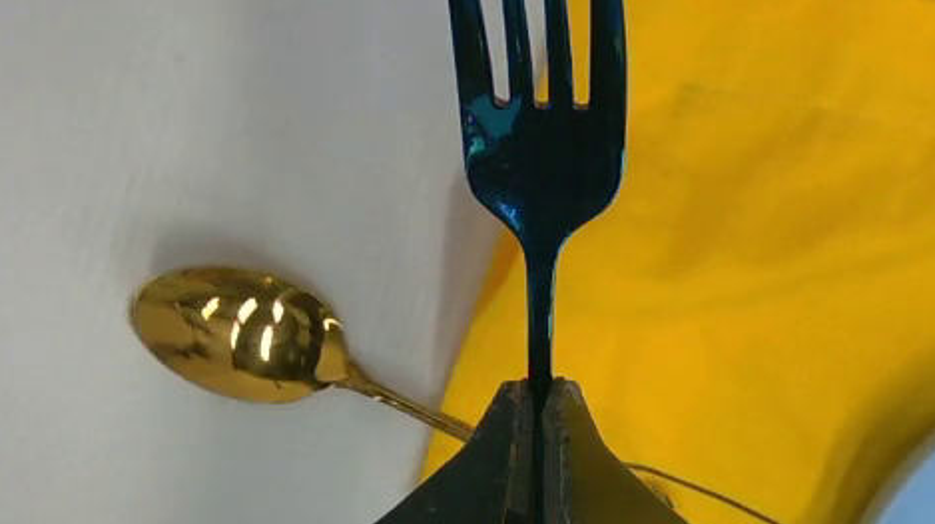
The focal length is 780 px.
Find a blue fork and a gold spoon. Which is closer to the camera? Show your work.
Blue fork: pixel (545, 160), depth ≈ 13.3 cm
Gold spoon: pixel (242, 331), depth ≈ 23.3 cm
Depths: 13.3 < 23.3
Closer: blue fork
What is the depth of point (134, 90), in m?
0.227
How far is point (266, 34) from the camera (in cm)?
23.0
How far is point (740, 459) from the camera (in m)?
0.298
